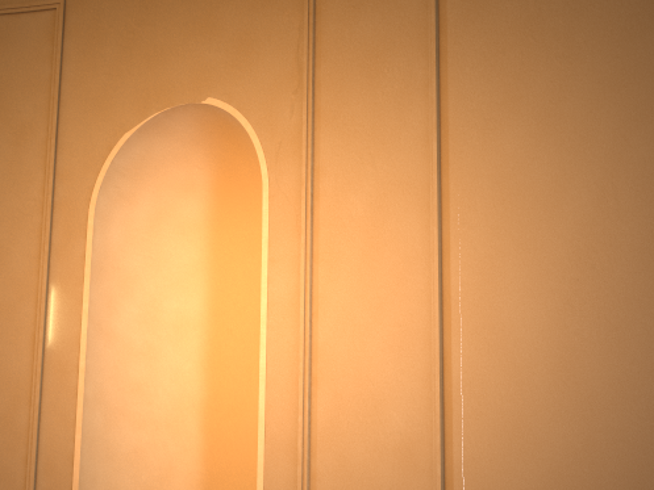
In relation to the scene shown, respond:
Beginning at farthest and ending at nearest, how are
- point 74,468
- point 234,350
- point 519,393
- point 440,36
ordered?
point 234,350 → point 74,468 → point 440,36 → point 519,393

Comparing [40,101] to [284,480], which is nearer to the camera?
[284,480]

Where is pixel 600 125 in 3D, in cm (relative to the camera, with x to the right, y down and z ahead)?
(85, -37, 371)

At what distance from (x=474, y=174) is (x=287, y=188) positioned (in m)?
0.98

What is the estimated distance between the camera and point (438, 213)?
4.30 metres

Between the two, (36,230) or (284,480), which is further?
(36,230)

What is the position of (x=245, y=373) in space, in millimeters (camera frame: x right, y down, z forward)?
(-376, 594, 5337)

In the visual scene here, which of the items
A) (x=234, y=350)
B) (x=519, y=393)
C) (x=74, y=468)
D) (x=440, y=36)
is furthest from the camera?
(x=234, y=350)

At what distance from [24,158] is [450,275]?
7.78ft

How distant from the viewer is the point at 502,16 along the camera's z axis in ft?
13.9

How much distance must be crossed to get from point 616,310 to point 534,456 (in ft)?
1.84

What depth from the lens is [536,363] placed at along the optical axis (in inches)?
150

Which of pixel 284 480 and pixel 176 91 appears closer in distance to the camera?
pixel 284 480

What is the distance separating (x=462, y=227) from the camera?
4210mm

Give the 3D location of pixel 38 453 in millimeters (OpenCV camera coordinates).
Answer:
(-1290, 936, 5121)

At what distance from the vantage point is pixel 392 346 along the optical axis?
4360 mm

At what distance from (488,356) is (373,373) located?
565 mm

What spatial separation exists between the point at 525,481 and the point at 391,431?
2.19 feet

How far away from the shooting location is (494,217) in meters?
4.09

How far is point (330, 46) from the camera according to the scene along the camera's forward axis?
4931mm

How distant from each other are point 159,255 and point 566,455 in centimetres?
256

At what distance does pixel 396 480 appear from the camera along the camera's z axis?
13.8 feet

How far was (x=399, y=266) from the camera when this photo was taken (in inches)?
174
